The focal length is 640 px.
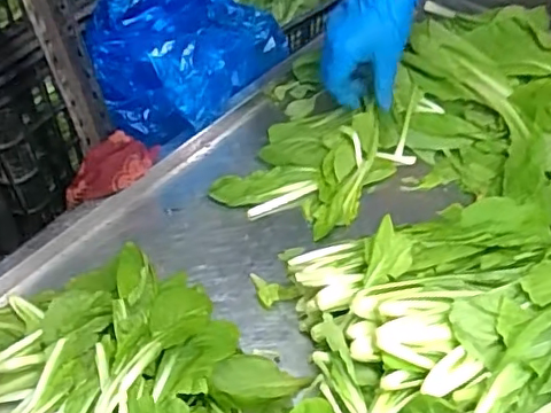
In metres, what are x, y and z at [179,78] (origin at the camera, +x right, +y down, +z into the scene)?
(-0.112, -0.141, 0.748)

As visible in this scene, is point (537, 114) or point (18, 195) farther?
point (18, 195)

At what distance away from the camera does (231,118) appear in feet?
2.725

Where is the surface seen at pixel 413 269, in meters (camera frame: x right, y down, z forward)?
(0.114, 0.055, 0.558)

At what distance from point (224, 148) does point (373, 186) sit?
0.191 m

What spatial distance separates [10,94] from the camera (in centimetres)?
75.9

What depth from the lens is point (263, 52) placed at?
3.013 ft

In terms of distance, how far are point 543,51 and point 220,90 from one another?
379 mm

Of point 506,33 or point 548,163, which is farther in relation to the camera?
point 506,33

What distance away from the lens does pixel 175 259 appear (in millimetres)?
672

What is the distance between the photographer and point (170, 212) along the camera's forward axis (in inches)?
28.31

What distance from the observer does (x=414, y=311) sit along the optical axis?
501mm

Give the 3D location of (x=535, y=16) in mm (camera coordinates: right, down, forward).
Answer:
(339, -245, 948)

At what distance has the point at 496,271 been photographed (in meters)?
0.544

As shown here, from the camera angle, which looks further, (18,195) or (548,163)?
(18,195)

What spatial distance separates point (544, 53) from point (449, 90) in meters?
0.113

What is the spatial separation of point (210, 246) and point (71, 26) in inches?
9.93

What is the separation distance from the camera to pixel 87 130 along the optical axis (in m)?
0.701

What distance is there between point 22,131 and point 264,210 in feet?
1.073

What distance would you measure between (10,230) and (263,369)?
1.515 feet

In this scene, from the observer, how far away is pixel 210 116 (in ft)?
2.614
